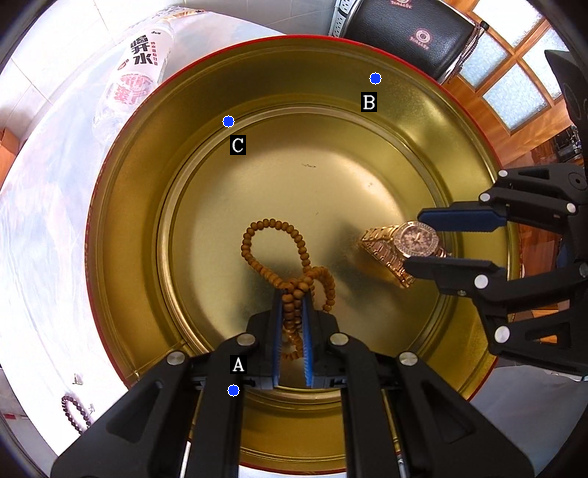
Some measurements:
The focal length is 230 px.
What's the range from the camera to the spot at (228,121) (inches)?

Roughly 6.5 in

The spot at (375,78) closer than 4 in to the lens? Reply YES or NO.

NO

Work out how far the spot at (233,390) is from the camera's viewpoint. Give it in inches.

Roughly 2.1 in

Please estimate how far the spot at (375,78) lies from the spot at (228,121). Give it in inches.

Roughly 5.0 in

